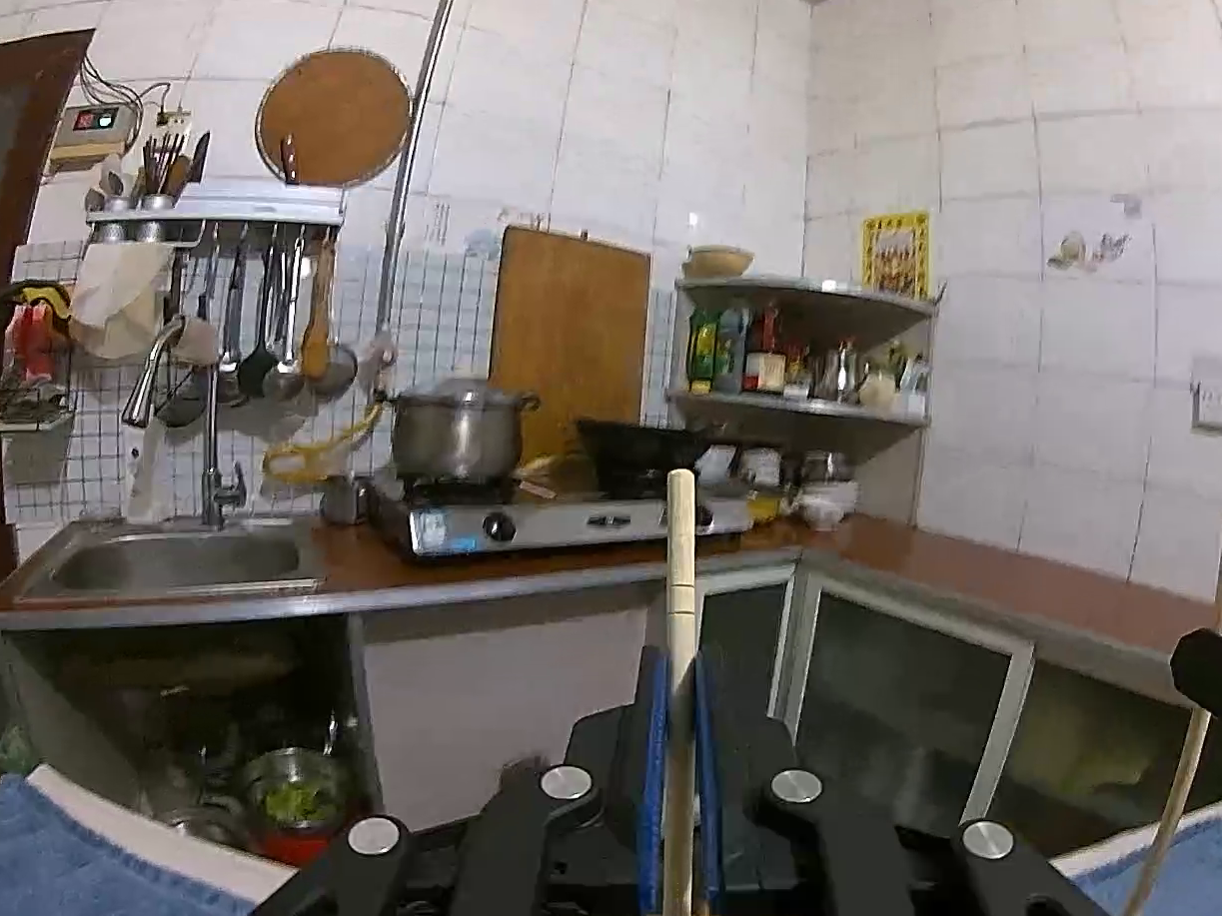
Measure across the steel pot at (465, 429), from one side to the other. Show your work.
True size: about 17.3 cm
Edges: (458, 481), (466, 380)
Size in the image = sqrt((466 - 458)^2 + (481 - 380)^2) = 101 px
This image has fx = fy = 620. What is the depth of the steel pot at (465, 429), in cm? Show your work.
Distance from the camera = focal length * true size / size in the image = 620 * 17.3 / 101 = 106.2 cm
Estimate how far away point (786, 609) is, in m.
1.32
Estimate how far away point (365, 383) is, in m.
1.20
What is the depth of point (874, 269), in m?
1.76
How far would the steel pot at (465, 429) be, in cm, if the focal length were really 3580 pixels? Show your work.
Distance from the camera = focal length * true size / size in the image = 3580 * 17.3 / 101 = 613.2 cm
